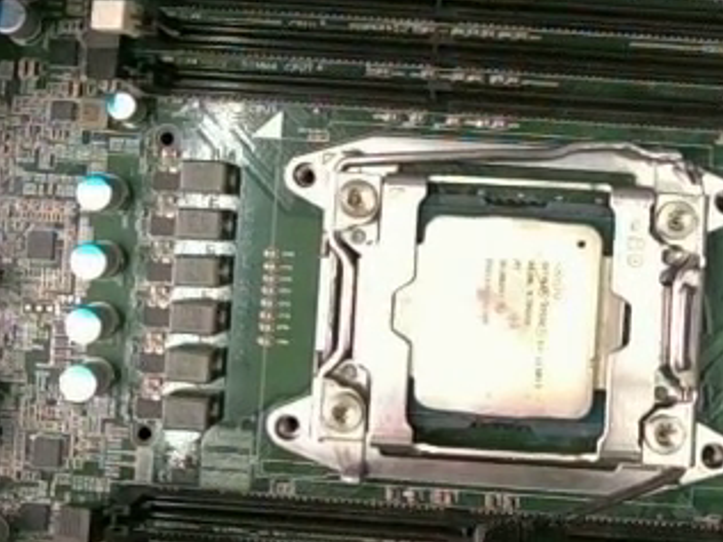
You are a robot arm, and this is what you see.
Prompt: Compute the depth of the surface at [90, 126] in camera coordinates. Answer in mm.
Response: 206 mm

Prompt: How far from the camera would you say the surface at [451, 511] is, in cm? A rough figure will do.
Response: 20 cm

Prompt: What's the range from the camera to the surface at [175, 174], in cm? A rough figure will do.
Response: 21 cm

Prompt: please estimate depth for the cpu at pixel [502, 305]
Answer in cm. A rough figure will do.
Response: 19 cm

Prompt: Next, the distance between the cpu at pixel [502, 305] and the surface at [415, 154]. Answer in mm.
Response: 38 mm

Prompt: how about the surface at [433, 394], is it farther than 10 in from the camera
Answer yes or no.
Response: No

